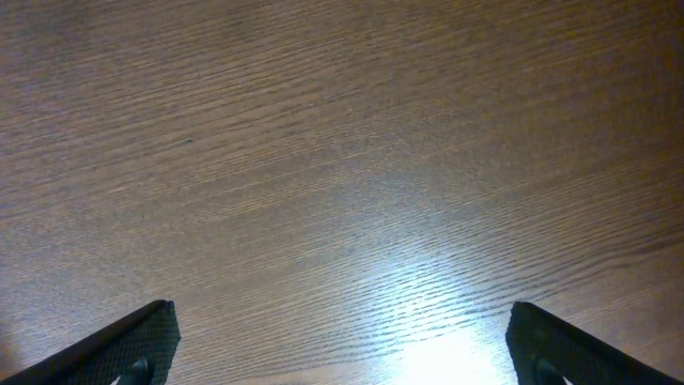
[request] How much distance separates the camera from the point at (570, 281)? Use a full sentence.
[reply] The camera sees the point at (570, 281) at a depth of 26.3 cm.
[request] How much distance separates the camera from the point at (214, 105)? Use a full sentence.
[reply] The camera sees the point at (214, 105) at a depth of 19.6 cm.
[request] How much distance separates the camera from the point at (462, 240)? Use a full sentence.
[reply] The camera sees the point at (462, 240) at a depth of 24.0 cm.
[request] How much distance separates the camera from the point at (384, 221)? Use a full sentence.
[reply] The camera sees the point at (384, 221) at a depth of 22.8 cm.
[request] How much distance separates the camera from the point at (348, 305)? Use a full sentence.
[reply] The camera sees the point at (348, 305) at a depth of 23.8 cm.
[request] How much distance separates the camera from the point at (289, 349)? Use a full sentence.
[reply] The camera sees the point at (289, 349) at a depth of 23.9 cm.
